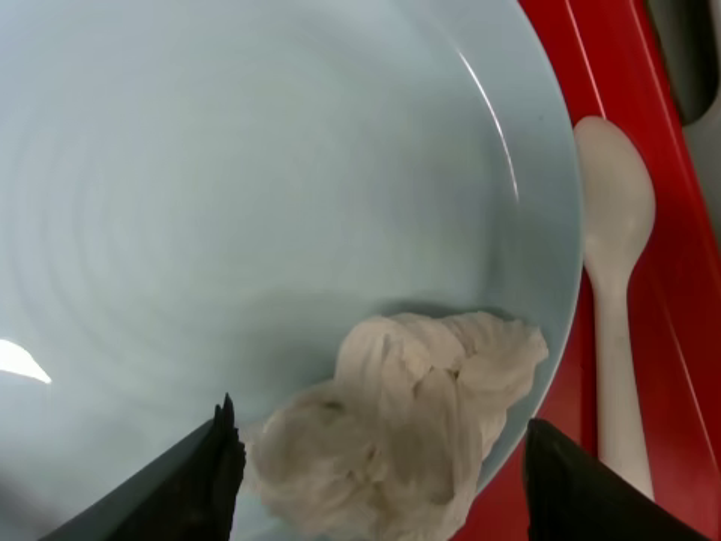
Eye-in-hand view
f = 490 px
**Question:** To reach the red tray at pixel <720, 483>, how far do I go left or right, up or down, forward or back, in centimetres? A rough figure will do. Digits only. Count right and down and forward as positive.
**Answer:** 12, 7, 5

